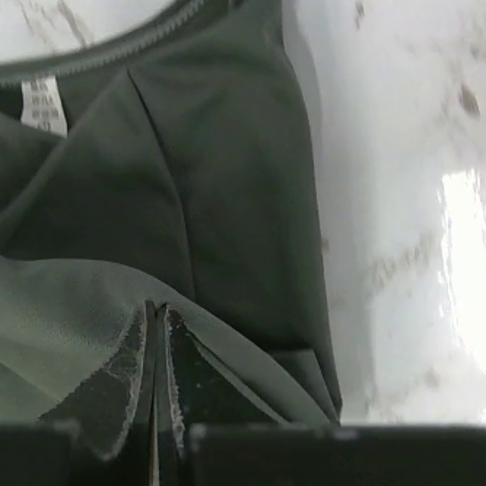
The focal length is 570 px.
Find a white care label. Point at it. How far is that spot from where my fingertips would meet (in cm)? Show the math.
Where the fingertips would meet: at (156, 323), depth ≈ 14.9 cm
White care label: at (41, 111), depth ≈ 28.6 cm
Forward = object depth - fingertip depth = 28.6 - 14.9 = 13.7 cm
Right of the fingertips ≈ -5.9 cm
Down from the fingertips ≈ -8.7 cm
Straight-line distance = √(forward² + right² + down²) = √(13.7² + (-5.9)² + (-8.7)²) = 17.3 cm
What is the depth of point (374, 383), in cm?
26.2
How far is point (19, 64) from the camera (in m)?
0.287
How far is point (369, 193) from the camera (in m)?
0.243
